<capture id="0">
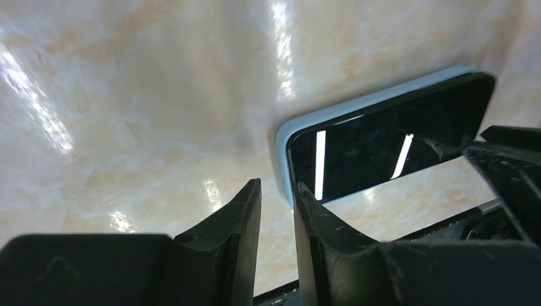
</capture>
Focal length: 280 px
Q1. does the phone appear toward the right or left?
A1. right

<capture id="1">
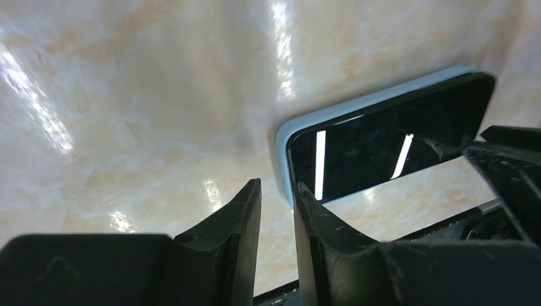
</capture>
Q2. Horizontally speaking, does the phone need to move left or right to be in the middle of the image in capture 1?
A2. left

